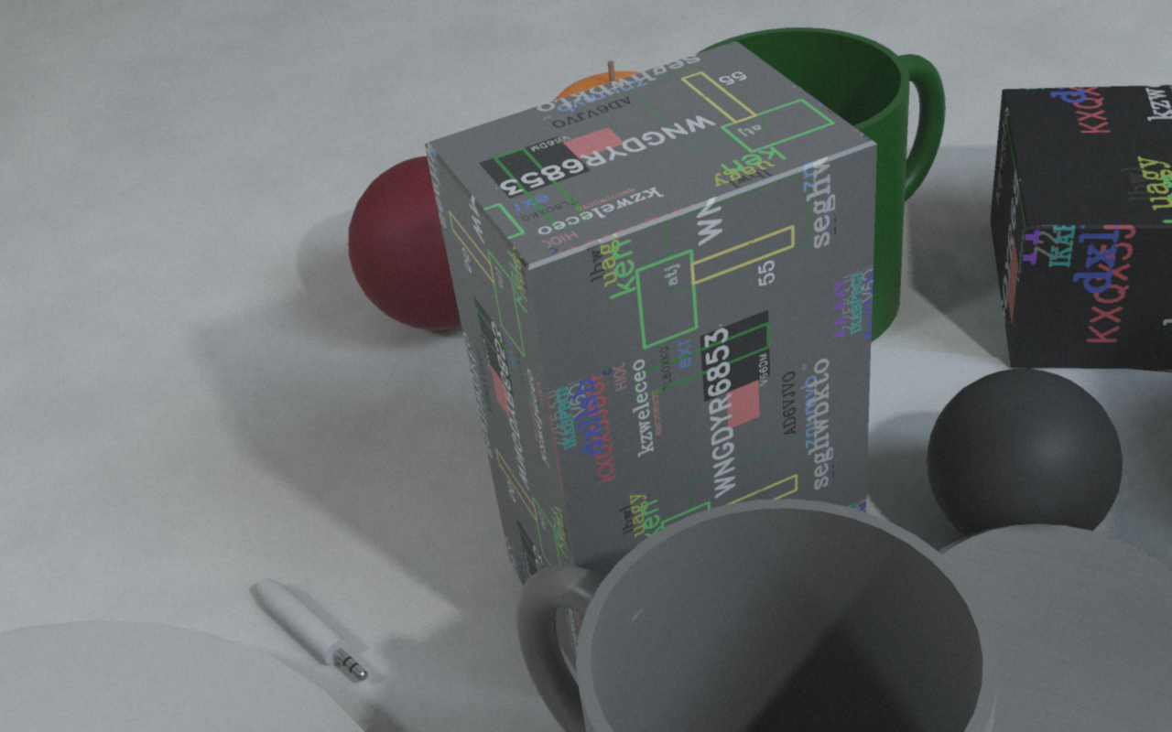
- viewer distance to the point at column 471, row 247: 0.35 metres
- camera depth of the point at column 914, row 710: 0.34 metres
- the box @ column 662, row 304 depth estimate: 0.33 metres
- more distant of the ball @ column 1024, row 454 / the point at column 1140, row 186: the point at column 1140, row 186
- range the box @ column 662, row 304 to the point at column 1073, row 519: 0.15 metres
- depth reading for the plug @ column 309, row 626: 0.44 metres
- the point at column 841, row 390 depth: 0.38 metres
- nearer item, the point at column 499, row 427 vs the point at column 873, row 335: the point at column 499, row 427
